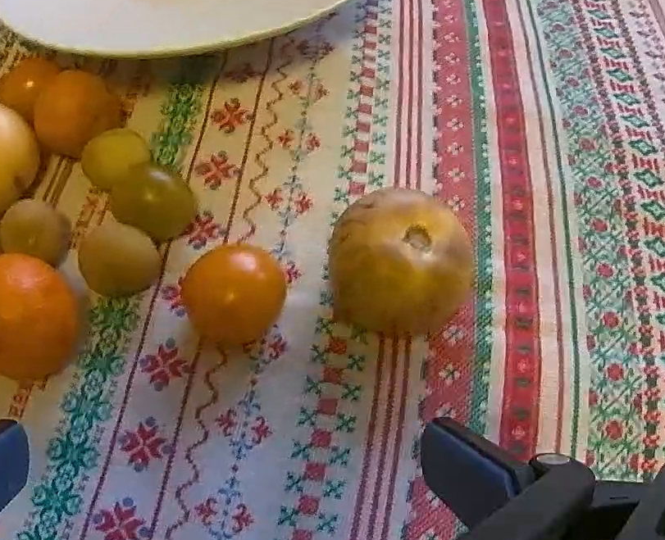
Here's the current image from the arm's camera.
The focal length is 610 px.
Tell me how far into the scene point (6, 211) sits, measured from the camera. [inches]

around 8.6 inches

Does point (217, 519) lie farther from the camera than point (553, 208)?

no

How far is point (481, 310) from where the picture was taken (inches)?

around 8.7 inches

i need the depth for point (257, 413)
[inches]

around 7.6 inches

